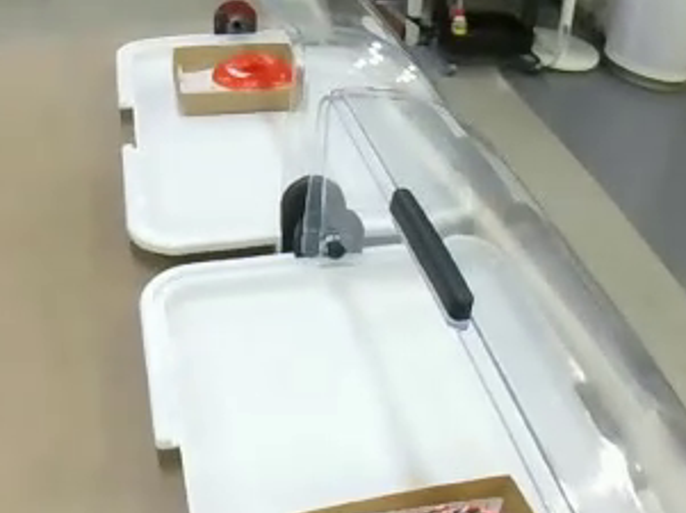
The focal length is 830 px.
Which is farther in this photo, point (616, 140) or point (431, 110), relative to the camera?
point (616, 140)

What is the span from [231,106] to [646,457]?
0.67 meters

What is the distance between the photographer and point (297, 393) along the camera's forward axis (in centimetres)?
55.9

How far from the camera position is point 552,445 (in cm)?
31.1

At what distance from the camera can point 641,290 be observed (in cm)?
213.5

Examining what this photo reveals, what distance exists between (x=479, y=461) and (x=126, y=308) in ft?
0.98

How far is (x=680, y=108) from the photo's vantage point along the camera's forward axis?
10.313 ft

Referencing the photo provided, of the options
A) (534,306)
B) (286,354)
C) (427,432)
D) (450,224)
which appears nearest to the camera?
(534,306)

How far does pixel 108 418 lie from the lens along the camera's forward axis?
21.38 inches

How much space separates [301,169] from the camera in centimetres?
79.6

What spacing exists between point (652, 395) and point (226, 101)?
63.6 centimetres

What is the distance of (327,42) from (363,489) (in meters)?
0.33

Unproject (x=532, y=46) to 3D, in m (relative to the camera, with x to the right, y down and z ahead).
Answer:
(0.787, -0.869, 3.296)

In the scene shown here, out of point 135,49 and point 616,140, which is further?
point 616,140

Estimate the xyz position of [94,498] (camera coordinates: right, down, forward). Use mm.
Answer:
(-155, 151, 488)

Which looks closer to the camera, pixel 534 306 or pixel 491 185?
pixel 534 306

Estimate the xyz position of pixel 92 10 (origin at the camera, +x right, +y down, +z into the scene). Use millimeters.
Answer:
(-1108, -1135, 3520)

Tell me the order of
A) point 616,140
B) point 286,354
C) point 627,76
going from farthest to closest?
point 627,76
point 616,140
point 286,354

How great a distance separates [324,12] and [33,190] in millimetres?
334

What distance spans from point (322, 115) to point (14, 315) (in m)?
0.29

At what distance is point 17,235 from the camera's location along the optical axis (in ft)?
2.32

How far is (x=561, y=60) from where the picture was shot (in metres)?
3.31

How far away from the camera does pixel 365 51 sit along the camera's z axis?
61.1 cm
